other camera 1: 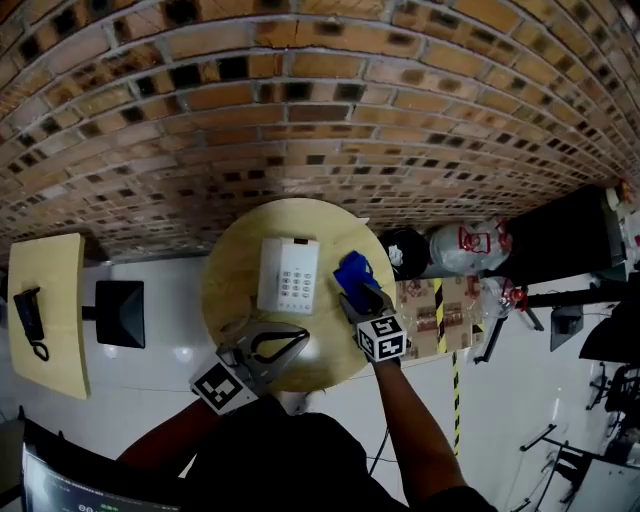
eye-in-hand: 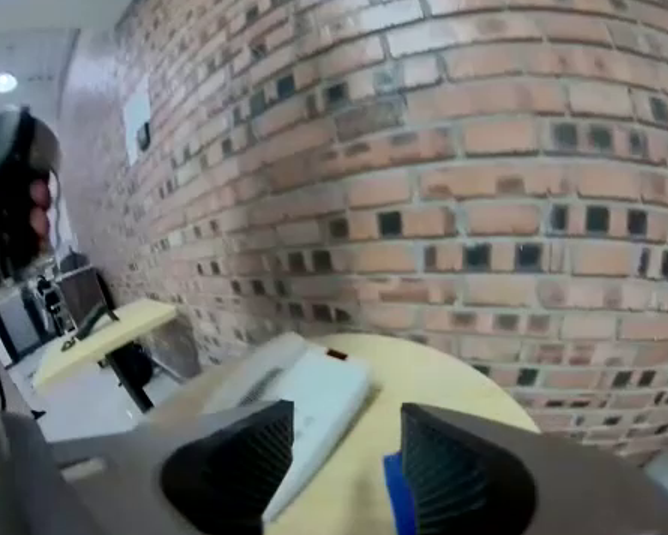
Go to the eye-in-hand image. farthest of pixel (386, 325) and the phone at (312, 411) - Pixel (386, 325)
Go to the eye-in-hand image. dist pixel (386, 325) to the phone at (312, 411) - 25.4 cm
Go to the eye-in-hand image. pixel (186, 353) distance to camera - 104.5 cm
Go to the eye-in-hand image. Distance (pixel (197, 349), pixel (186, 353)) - 18.9 cm
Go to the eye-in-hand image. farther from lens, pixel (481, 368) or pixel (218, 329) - Pixel (218, 329)
